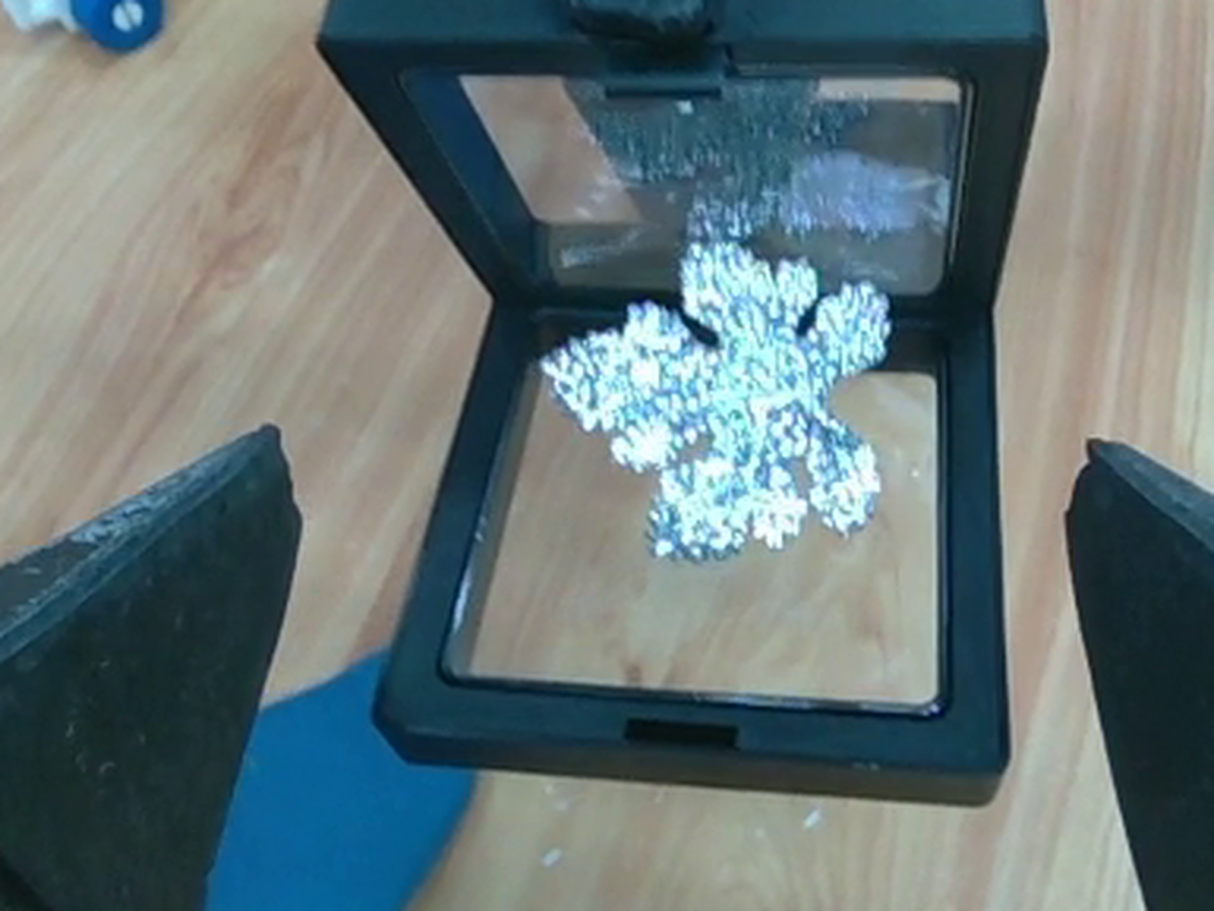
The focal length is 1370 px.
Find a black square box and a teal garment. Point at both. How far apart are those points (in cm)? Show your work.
Black square box: at (862, 80), depth ≈ 13.0 cm
Teal garment: at (342, 821), depth ≈ 28.2 cm
Difference in the image plane ≈ 15.7 cm
Depth difference = 28.2 − 13.0 = 15.2 cm
Total distance = √(difference in the image plane² + depth difference²) = √(15.7² + 15.2²) = 21.9 cm
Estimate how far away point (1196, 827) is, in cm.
11.1
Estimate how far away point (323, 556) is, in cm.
33.0
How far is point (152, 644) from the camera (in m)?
0.108
